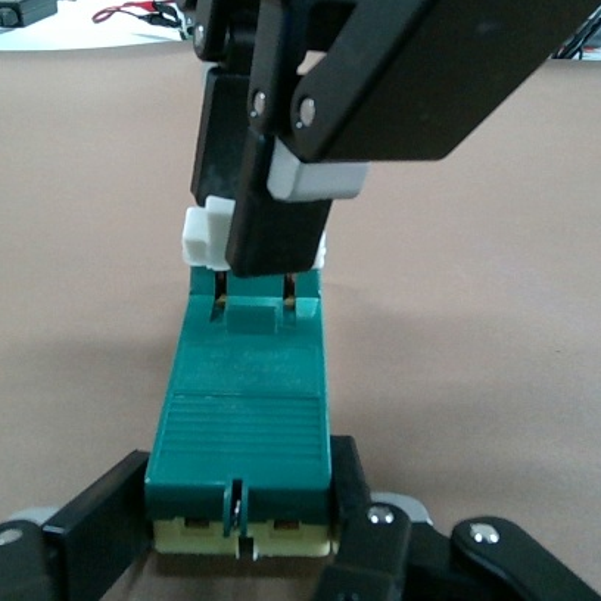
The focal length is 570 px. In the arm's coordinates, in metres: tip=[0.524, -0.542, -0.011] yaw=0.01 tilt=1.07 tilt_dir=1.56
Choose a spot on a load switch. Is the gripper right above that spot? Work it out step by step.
Load switch: pixel (240, 410)
Where the gripper would land: (239, 469)
Error right in the image ≈ 0.002 m
Error up in the image ≈ -0.006 m, after correcting for the viewing angle (in raw pixels, the point is above the landing spot)
Image right, in the arm's axes = (cos(yaw), sin(yaw)) = (cos(0.01), sin(0.01)) = (1.000, 0.010)
Image up, in the arm's axes = (-sin(yaw), cos(yaw)) = (-0.010, 1.000)
Move = error right × image right + error up × image up = 0.002 × (1.000, 0.010) + (-0.006) × (-0.010, 1.000) = (0.002, -0.006) m
Target = tip + move = (0.524, -0.542) + (0.002, -0.006) = (0.526, -0.548) m
Length of the move = √(0.002² + (-0.006)²) = 0.006 m
Lined up (within 0.02 m)? 0.006 < 0.02, so yes
